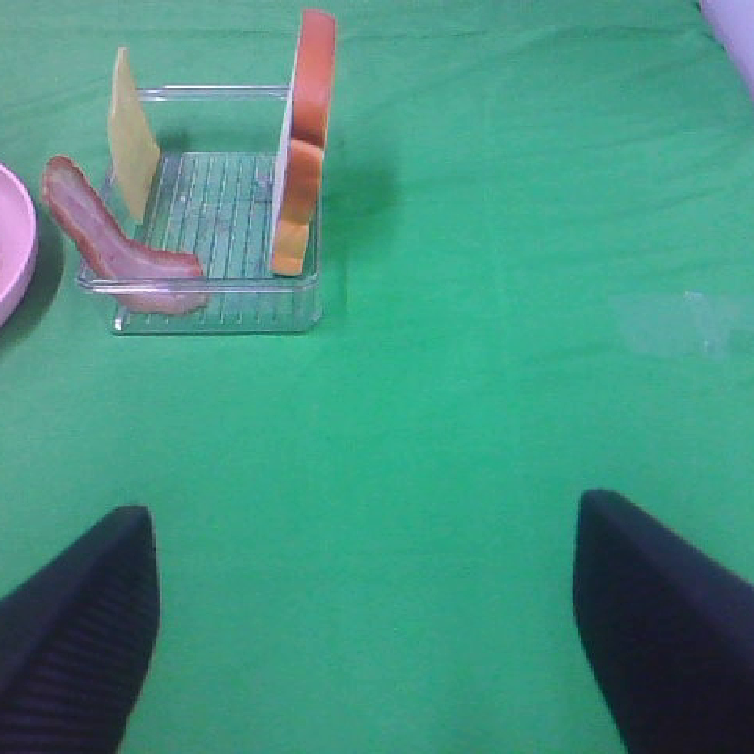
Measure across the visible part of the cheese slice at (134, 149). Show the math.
Real size ≈ 9.9 cm
Edge pixels: (118, 49), (144, 207)
Size in the image = √((144 - 118)² + (207 - 49)²) = 160 px
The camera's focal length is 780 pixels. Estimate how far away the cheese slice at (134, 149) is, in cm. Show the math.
Depth = focal length × real size / size in the image = 780 × 9.9 / 160 = 48.3 cm
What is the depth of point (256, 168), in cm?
56.3
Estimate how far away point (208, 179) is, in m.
0.555
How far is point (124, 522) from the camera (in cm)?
10.8
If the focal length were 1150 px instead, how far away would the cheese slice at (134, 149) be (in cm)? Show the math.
Depth = focal length × real size / size in the image = 1150 × 9.9 / 160 = 71.2 cm
